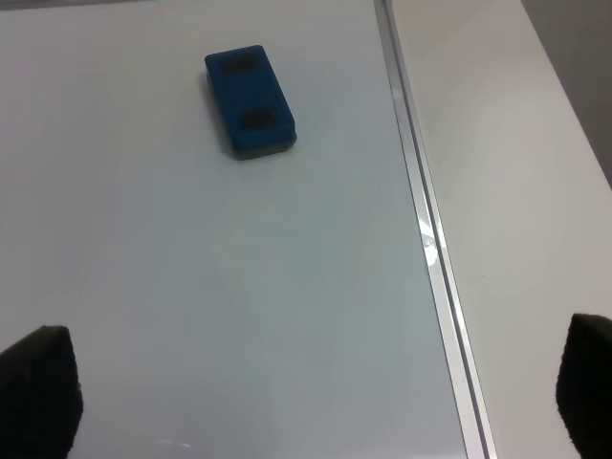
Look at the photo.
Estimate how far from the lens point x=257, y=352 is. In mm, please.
It's roughly 382 millimeters from the lens.
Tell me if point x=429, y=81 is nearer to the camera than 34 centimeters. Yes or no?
No.
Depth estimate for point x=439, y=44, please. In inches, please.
Depth: 23.8 inches.
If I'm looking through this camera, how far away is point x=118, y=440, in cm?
The depth is 34.6 centimeters.
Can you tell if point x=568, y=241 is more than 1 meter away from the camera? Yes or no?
No.
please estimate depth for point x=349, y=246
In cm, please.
Looks like 43.8 centimeters.
